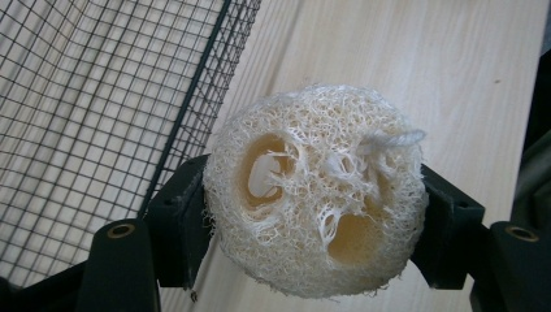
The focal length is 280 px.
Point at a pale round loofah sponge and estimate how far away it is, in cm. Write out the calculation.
Pixel: (315, 191)
Opposite edges: (206, 198), (424, 185)
Span in pixels = sqrt((424 - 206)^2 + (198 - 185)^2) = 218 px
Real span ≈ 6.0 cm
Distance = focal length * real span / span in pixels = 280 * 6.0 / 218 = 7.7 cm
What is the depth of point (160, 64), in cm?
24.2
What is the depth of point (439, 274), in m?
0.07
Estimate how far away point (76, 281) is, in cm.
6.1
